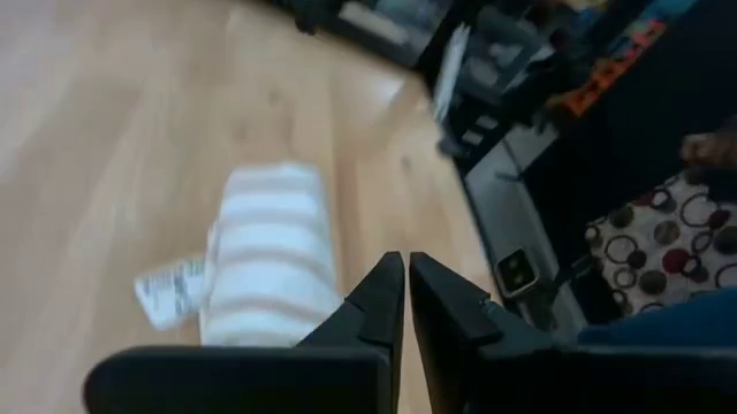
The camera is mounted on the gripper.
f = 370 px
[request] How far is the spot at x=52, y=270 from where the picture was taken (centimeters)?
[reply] 22 cm, roughly.
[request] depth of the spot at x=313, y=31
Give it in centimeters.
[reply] The spot at x=313, y=31 sits about 59 cm away.
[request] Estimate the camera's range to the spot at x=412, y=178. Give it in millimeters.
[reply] The camera is 472 mm from the spot at x=412, y=178.
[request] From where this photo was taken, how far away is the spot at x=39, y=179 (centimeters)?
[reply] Looks like 25 cm.
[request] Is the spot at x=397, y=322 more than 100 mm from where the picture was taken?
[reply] No
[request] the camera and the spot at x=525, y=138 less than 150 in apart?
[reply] Yes
